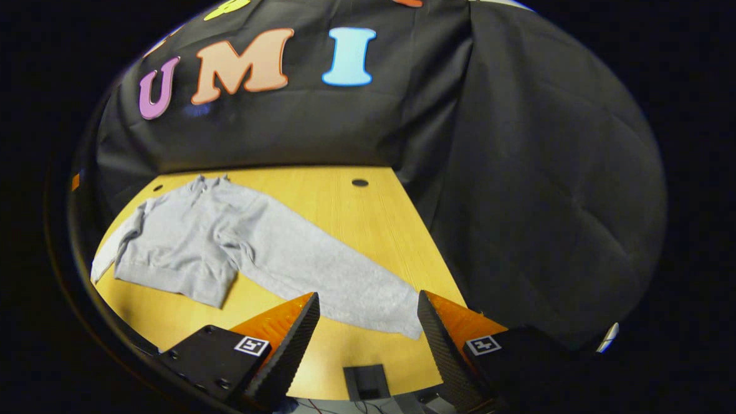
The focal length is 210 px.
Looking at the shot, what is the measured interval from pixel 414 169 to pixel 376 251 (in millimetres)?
505

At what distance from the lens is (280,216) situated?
0.46 metres

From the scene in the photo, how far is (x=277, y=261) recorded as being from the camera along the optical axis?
33.9cm

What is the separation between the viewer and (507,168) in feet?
1.78

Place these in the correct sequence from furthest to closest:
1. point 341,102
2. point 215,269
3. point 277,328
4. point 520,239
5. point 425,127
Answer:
point 425,127 → point 341,102 → point 520,239 → point 215,269 → point 277,328

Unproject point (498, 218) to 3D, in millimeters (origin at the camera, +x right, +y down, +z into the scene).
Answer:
(457, 43, 594)

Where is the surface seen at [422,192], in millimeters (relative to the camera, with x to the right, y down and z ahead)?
(247, -72, 874)

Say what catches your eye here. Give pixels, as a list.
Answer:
- dark block [365,381]

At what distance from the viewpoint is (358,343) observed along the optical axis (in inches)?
8.73

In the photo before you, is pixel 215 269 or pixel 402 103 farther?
pixel 402 103

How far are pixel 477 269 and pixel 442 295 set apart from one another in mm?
492

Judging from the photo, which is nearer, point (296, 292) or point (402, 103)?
point (296, 292)

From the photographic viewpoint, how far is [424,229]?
47.7 centimetres

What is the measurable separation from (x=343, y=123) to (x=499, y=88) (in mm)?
611

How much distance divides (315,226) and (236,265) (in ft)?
0.67

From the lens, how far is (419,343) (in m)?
0.23

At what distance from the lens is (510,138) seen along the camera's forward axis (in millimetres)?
514

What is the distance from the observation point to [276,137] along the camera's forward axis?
60.5 centimetres
